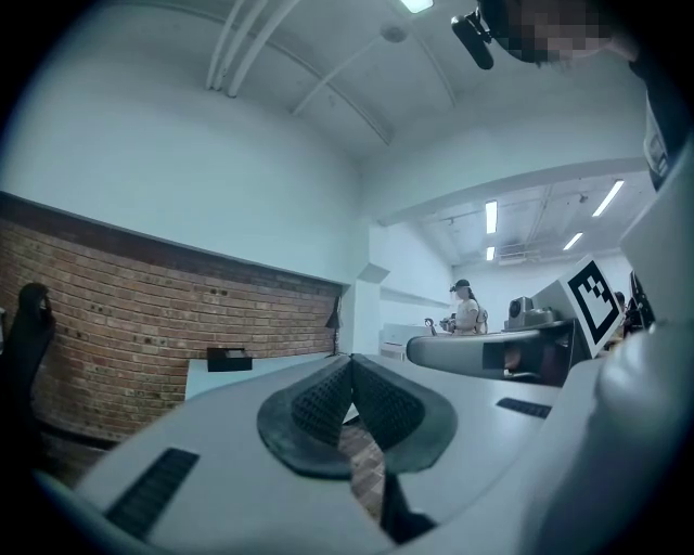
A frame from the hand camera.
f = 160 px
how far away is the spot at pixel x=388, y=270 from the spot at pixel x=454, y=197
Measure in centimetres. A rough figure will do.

around 97 cm

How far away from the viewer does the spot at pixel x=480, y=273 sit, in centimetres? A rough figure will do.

around 465 cm

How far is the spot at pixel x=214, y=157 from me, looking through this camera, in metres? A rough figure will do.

around 0.78 m

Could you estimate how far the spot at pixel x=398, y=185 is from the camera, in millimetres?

around 1538 mm

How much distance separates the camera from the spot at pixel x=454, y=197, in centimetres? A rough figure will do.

around 120 cm

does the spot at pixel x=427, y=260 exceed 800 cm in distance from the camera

no

